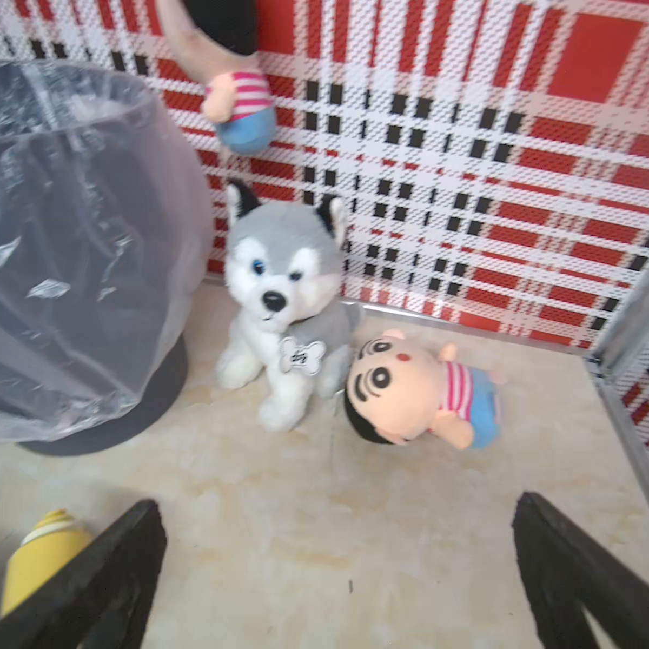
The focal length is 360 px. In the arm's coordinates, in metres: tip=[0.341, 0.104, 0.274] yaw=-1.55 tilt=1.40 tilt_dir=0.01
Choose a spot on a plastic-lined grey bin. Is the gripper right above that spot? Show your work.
Plastic-lined grey bin: pixel (12, 206)
Spot straight below the gripper: below the image
Gap right in the image ≈ -0.177 m
Gap up in the image ≈ 0.142 m
Image right, in the arm's axes = (cos(yaw), sin(yaw)) = (cos(-1.55), sin(-1.55)) = (0.021, -1.000)
Image up, in the arm's axes = (-sin(yaw), cos(yaw)) = (1.000, 0.021)
Move = gap right × image right + gap up × image up = -0.177 × (0.021, -1.000) + 0.142 × (1.000, 0.021) = (0.138, 0.180) m
New position = tip + move = (0.341, 0.104) + (0.138, 0.180) = (0.479, 0.284) m
Length of the move = √(0.138² + 0.180²) = 0.227 m
Lined up (within 0.02 m)? 0.227 ≥ 0.02, so no
